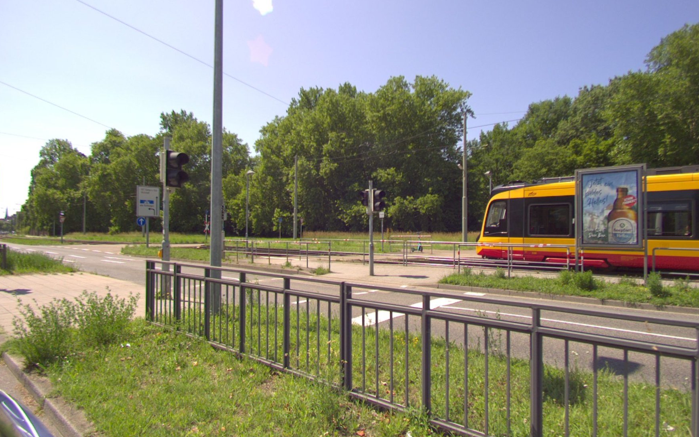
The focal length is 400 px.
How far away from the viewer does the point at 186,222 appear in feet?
255

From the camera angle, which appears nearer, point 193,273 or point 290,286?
point 290,286

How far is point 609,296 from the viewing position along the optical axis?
8835 mm

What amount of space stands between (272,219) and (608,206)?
2091 inches

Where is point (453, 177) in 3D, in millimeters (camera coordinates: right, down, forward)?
(13824, -5225, 52968)

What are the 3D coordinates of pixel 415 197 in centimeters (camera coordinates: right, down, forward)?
(895, -271, 5417)

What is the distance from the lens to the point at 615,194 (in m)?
9.59

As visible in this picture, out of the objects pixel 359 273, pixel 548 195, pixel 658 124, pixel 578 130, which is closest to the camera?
pixel 359 273

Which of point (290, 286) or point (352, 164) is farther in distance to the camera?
point (352, 164)

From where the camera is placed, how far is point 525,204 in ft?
53.2

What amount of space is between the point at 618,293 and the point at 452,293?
3640mm

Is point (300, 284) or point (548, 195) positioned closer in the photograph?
point (300, 284)

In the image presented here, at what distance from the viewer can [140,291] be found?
31.0 ft

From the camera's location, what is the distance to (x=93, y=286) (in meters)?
9.87

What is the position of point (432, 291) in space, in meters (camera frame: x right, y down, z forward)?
(2.19, 1.90, 10.62)

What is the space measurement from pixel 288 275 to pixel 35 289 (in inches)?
319

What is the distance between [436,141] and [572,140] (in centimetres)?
1657

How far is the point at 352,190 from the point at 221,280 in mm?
42545

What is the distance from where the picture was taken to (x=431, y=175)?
53261 mm

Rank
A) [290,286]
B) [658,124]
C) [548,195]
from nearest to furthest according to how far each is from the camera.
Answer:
[290,286] < [548,195] < [658,124]

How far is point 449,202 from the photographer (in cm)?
5418

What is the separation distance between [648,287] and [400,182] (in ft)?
146

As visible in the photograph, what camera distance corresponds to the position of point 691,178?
1294cm
